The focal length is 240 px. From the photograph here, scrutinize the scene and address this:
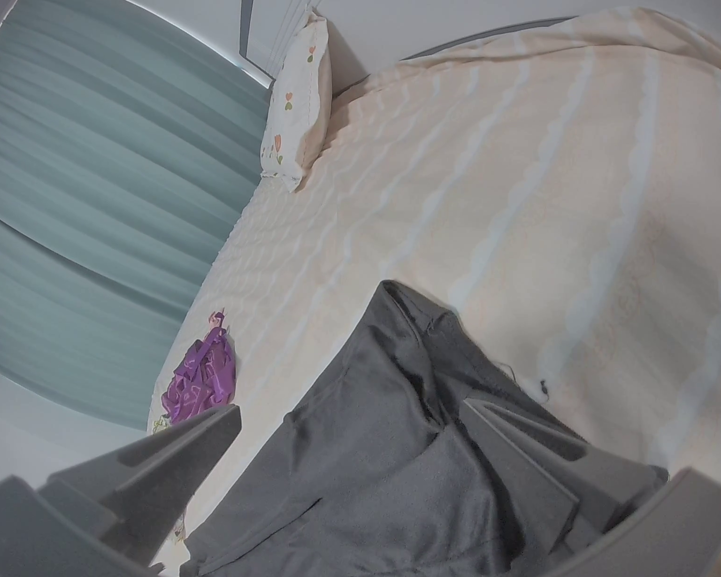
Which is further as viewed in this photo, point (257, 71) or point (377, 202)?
point (257, 71)

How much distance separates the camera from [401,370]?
0.540ft

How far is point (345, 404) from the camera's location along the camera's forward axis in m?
0.190

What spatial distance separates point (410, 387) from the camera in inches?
5.85

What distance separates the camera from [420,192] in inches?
9.50

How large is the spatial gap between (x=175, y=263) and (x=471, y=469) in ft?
5.886

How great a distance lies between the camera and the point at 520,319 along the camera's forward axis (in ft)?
0.434

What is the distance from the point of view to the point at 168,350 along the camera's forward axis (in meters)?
1.577

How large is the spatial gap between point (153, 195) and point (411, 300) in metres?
1.644

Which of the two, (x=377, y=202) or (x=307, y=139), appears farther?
(x=307, y=139)

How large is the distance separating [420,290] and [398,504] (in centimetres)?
15.2

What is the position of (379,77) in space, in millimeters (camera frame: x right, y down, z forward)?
(54, -500, 465)

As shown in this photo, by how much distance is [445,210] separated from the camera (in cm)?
20.8

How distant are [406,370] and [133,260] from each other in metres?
1.823

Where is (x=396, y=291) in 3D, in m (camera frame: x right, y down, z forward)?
(0.030, 0.003, 0.202)

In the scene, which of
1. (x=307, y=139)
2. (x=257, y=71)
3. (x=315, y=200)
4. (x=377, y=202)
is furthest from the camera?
(x=257, y=71)

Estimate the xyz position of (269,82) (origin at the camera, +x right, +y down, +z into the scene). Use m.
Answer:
(-0.472, -1.109, 1.006)

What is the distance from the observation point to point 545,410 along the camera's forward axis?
0.102 m

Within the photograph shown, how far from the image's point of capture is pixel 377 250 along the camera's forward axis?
0.252 metres

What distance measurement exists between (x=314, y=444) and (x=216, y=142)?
158.2 centimetres

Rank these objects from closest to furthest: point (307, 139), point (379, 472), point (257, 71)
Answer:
point (379, 472), point (307, 139), point (257, 71)

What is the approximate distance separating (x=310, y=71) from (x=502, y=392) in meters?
0.654

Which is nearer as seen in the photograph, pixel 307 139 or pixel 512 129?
pixel 512 129
